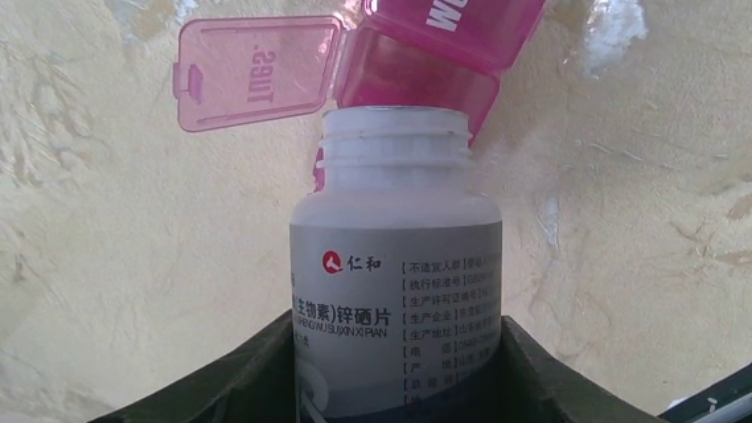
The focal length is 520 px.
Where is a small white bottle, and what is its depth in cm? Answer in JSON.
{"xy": [397, 255], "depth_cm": 10.2}
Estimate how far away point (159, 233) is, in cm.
22.1
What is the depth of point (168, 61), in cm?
16.1
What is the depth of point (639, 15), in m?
0.132
